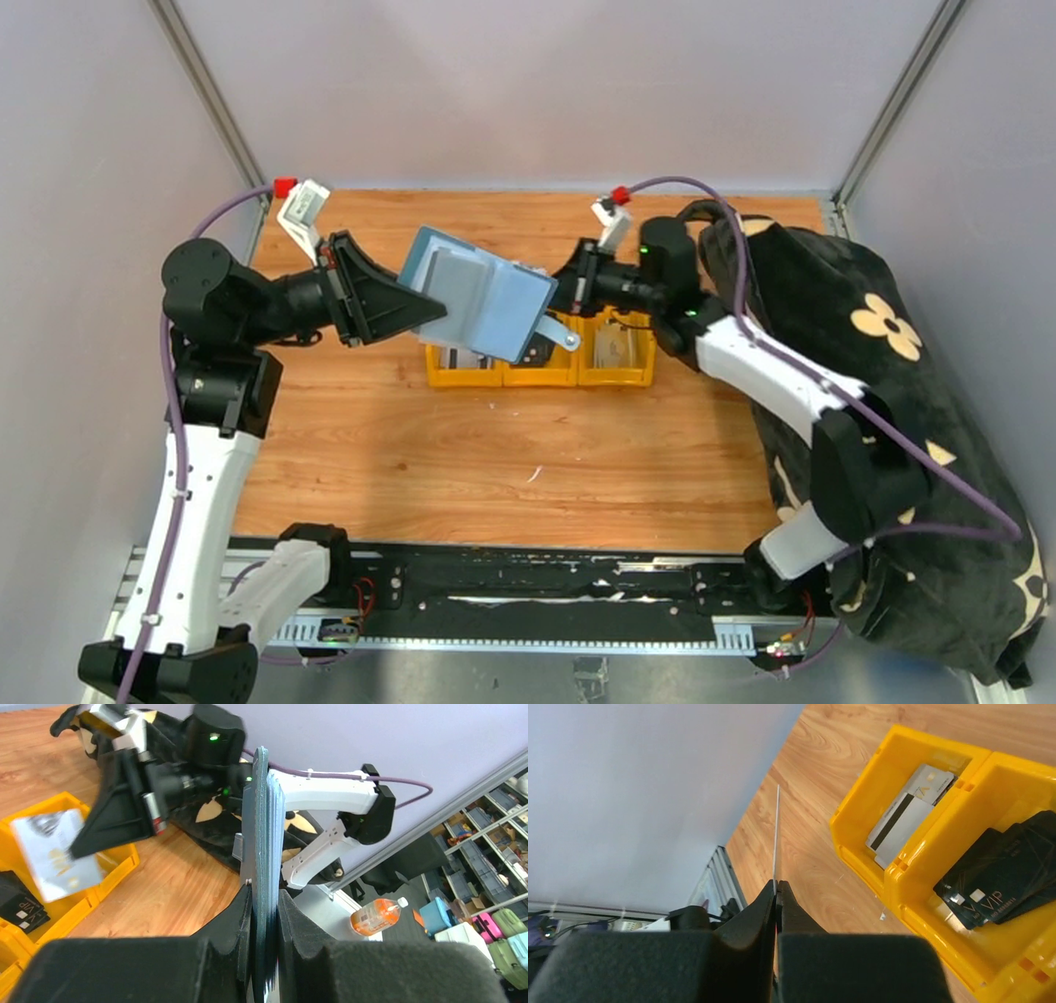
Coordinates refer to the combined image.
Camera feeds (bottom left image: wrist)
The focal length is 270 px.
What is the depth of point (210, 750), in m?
0.323
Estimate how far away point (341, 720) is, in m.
0.727
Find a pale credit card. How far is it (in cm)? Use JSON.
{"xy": [55, 860], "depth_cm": 27.1}
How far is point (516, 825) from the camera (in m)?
4.209
